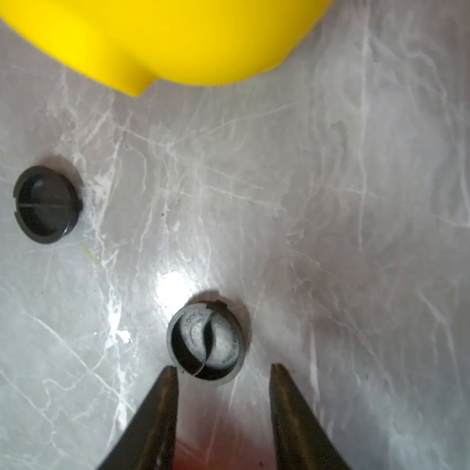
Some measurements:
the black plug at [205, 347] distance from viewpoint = 123 millimetres.
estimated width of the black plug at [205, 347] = 37 millimetres.
